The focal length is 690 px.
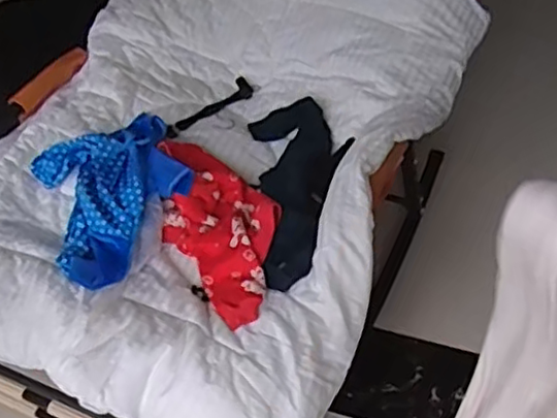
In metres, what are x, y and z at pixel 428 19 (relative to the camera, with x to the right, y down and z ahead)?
(0.356, -0.448, 1.648)

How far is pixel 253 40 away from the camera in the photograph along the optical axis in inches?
70.13

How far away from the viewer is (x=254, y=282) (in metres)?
1.311

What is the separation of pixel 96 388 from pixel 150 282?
234 mm

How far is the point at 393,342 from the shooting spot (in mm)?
1608

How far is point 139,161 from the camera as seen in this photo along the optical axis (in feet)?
4.921

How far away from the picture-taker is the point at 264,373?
120.3 cm

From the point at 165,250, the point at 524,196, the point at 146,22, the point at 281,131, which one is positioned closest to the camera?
the point at 524,196

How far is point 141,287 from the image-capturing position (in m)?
1.330

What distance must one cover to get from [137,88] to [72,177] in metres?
0.319

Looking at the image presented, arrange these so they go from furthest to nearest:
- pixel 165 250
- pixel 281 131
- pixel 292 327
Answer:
pixel 281 131
pixel 165 250
pixel 292 327

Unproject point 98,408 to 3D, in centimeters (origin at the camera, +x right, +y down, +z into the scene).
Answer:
(-31.0, 34.4, 119.7)

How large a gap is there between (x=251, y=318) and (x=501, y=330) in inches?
33.02

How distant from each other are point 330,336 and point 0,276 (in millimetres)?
650

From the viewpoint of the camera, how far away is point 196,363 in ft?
3.925

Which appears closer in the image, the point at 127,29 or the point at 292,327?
the point at 292,327

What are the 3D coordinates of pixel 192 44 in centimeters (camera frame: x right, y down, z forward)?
(-21.8, -41.7, 180.7)

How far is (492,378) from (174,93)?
1.384 metres

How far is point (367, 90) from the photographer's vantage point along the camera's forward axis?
1.598m

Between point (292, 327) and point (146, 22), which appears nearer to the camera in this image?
point (292, 327)

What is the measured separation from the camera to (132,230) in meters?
1.407

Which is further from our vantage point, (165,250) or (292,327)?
(165,250)

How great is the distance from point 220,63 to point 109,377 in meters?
0.885
